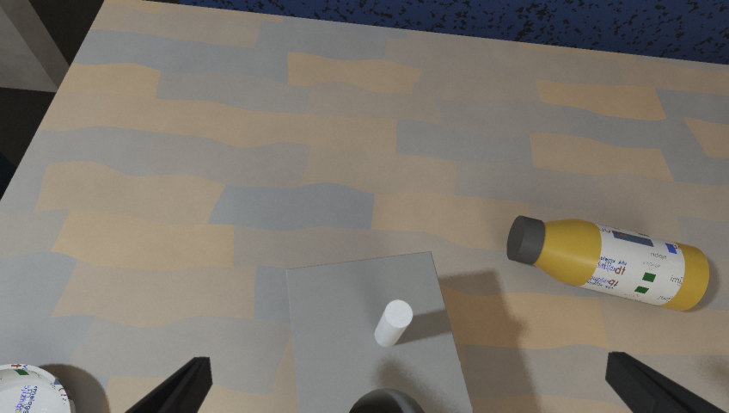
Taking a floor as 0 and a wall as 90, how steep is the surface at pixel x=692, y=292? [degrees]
51
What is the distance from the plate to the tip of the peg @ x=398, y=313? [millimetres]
34
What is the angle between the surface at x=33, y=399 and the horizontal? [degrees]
0
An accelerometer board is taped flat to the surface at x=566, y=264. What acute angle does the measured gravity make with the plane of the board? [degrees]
30
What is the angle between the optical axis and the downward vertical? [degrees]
30
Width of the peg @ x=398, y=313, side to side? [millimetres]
11
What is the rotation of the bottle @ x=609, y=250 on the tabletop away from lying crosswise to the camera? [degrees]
12
